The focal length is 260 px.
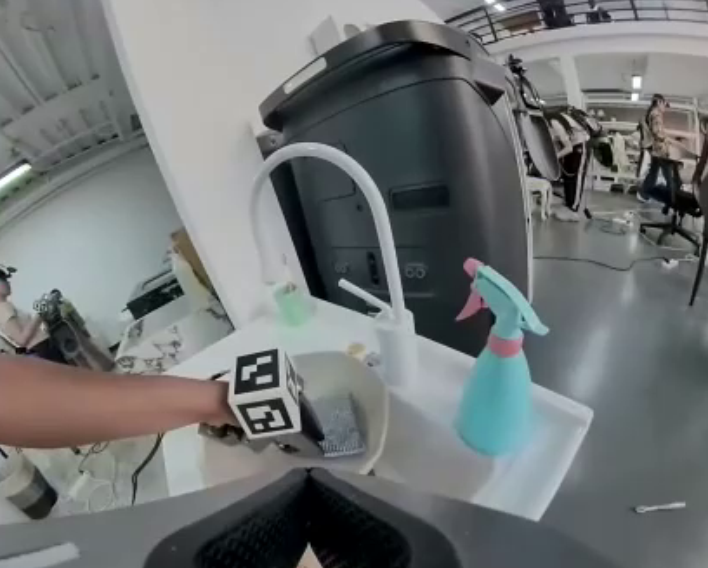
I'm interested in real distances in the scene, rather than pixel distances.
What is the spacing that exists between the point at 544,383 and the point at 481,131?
1.075 meters

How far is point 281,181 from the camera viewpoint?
841 millimetres

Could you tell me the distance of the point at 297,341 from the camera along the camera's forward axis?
0.586 meters

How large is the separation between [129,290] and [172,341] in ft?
10.035

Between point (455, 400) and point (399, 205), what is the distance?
403mm

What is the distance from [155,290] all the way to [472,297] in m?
1.858

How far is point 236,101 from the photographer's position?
2.017 feet

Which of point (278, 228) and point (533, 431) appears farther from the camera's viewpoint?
point (278, 228)

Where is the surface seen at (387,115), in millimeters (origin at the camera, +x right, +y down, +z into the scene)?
(74, -336, 505)

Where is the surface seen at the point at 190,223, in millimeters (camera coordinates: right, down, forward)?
(-439, -183, 641)

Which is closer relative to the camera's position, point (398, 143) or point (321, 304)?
point (398, 143)

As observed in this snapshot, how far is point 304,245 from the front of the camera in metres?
0.893

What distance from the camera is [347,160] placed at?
27.9 cm

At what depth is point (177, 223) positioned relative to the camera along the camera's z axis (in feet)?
10.280

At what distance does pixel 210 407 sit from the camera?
0.789 feet

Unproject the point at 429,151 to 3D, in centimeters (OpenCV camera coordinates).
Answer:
(14.7, -25.4, 49.8)

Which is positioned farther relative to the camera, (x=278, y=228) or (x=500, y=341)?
(x=278, y=228)

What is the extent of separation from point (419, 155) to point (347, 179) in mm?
183

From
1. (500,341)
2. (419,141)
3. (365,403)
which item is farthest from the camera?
(419,141)

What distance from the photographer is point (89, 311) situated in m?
2.484

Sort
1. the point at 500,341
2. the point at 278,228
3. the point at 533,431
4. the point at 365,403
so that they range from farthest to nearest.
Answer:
the point at 278,228 → the point at 365,403 → the point at 533,431 → the point at 500,341

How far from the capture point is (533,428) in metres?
0.263

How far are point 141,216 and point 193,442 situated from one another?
370.9 cm
